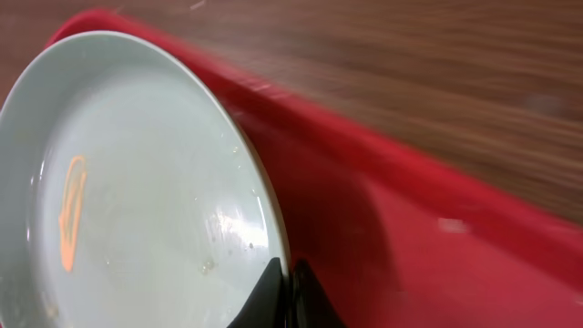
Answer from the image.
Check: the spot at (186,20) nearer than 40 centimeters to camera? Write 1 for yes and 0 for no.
1
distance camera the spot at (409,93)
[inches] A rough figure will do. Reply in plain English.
The spot at (409,93) lies at roughly 5 inches from the camera.
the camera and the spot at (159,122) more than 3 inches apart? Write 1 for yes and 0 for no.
1
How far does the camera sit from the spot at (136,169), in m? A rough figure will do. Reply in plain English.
The camera sees the spot at (136,169) at a depth of 0.13 meters.
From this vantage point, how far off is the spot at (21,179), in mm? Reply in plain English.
The spot at (21,179) is at a depth of 153 millimeters.
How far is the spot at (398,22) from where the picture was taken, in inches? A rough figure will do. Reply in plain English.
Looking through the camera, the spot at (398,22) is about 5 inches away.
